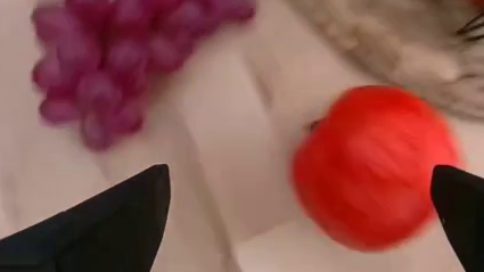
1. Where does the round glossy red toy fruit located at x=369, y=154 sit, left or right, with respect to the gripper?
right
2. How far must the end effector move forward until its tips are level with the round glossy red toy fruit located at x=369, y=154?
around 2.9 centimeters
